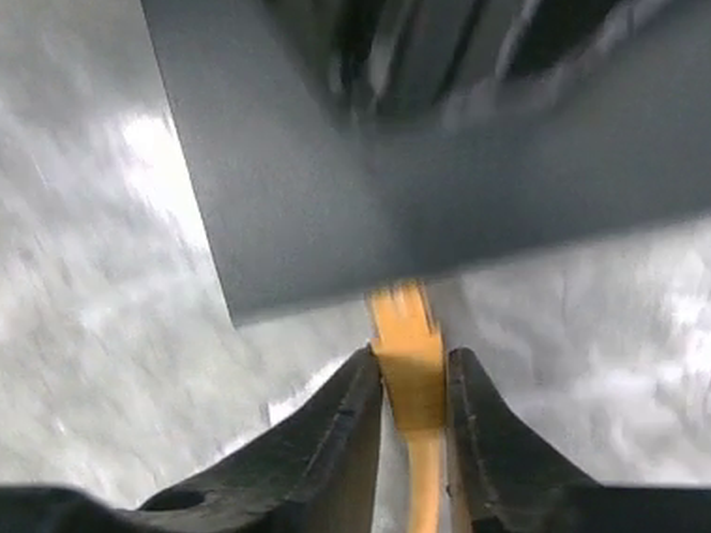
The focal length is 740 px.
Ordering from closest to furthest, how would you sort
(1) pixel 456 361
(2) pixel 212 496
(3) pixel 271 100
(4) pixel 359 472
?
(2) pixel 212 496 < (4) pixel 359 472 < (1) pixel 456 361 < (3) pixel 271 100

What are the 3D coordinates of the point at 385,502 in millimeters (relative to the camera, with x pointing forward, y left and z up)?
(164, -7, -52)

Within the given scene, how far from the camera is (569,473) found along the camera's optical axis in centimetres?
8.2

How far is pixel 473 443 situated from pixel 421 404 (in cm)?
5.6

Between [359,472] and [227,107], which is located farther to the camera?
[227,107]

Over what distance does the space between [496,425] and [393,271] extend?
0.198 ft

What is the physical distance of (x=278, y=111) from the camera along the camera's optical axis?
0.152m

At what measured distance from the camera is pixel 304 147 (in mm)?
152

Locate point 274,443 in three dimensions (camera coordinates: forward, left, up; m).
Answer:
(0.095, 0.010, -0.023)

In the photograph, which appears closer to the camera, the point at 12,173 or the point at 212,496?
the point at 212,496

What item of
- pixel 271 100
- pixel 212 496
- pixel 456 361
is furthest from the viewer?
pixel 271 100

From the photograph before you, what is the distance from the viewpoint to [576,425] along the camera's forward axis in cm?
15.6

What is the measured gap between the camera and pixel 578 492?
1.32 inches

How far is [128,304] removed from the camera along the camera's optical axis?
0.531ft

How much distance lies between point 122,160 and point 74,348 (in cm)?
4.2

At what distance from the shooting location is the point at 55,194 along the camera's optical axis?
0.523 ft

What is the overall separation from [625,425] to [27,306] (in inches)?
5.15

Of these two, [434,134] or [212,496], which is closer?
[212,496]

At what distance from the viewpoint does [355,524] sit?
0.099m

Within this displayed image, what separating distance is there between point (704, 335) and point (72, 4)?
146 millimetres

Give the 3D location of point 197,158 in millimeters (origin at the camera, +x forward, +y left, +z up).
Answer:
(155, 32, 22)

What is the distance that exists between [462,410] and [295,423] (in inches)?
0.94

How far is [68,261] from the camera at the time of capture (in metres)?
0.162
